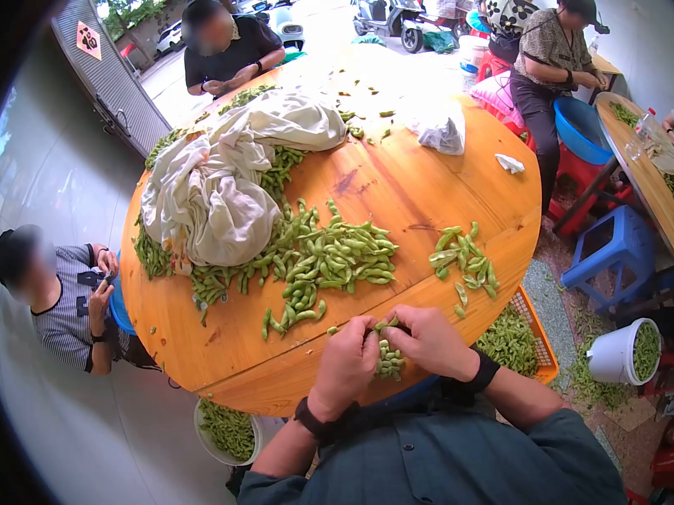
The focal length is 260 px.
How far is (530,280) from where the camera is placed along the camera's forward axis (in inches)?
40.80

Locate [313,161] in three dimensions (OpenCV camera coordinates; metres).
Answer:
(-0.056, -0.208, 0.566)

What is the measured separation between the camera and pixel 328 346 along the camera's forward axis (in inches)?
12.10

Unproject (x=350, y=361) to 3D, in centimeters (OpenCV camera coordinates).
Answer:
(1.3, 12.6, 28.2)

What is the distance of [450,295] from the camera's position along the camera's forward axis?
15.07 inches

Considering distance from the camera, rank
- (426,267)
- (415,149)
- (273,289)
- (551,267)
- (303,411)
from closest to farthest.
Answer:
(303,411) < (426,267) < (273,289) < (415,149) < (551,267)

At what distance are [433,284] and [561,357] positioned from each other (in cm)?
116.8

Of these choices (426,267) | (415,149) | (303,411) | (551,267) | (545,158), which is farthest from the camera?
(551,267)

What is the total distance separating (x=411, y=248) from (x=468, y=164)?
0.784ft

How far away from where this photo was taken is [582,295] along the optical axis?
3.065ft

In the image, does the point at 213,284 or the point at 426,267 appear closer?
the point at 426,267

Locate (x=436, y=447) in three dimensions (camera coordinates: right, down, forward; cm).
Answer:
(10.9, 23.2, 22.4)

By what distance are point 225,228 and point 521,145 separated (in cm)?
67.2

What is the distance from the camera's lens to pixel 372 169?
0.52 meters

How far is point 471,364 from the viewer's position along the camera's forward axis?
262mm

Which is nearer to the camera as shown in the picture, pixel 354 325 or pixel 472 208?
pixel 354 325

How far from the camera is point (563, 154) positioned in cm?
79.3

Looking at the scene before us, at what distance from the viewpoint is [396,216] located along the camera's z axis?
1.507 ft

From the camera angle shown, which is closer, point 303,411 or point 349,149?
point 303,411

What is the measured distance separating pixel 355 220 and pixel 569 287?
1.32 metres

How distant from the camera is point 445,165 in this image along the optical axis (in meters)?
0.49

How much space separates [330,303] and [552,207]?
1413mm

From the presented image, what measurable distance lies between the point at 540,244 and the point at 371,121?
1192mm
